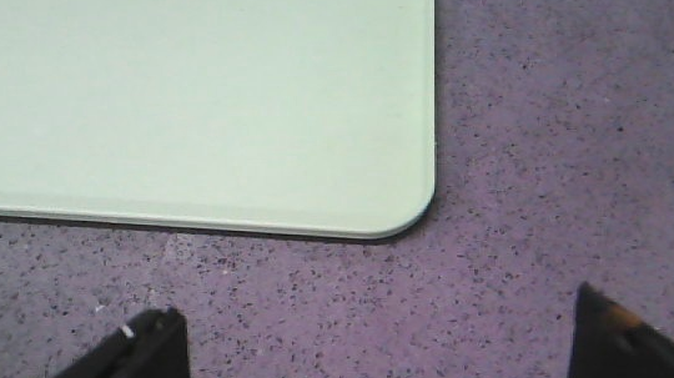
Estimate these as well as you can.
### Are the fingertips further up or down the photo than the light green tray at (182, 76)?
down

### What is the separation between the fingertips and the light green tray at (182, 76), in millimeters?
296 millimeters

